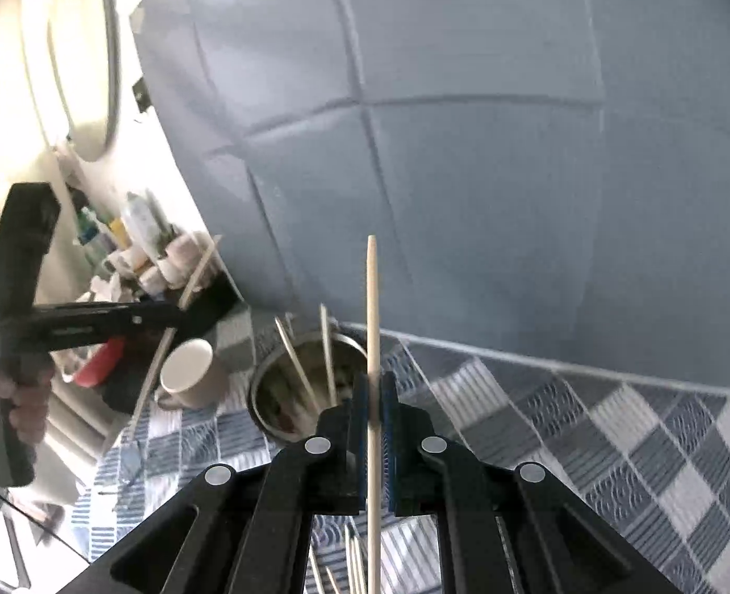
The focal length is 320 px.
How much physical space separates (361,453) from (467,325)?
1.118ft

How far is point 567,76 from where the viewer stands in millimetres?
163

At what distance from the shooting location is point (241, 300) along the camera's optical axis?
0.645 meters

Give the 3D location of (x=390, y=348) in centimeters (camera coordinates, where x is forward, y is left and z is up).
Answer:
(46.0, -3.7, -7.4)

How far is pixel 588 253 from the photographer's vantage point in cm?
24.9

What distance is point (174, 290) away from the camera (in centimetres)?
60.7

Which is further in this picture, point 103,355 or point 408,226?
point 103,355

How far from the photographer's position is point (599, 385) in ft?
1.051

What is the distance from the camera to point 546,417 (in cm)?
31.8

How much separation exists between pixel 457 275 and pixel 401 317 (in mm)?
122

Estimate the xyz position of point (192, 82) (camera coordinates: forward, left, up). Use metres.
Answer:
(0.323, 0.238, 0.298)

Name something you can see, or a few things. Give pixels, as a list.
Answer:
- wooden chopstick (373, 300)

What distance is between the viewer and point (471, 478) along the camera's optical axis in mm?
64

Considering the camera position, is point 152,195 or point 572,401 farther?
point 152,195

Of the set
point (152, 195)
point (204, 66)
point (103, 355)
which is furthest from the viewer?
point (152, 195)

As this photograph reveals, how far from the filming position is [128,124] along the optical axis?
0.450 m

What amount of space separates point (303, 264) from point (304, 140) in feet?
0.638

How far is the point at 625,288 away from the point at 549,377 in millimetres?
159
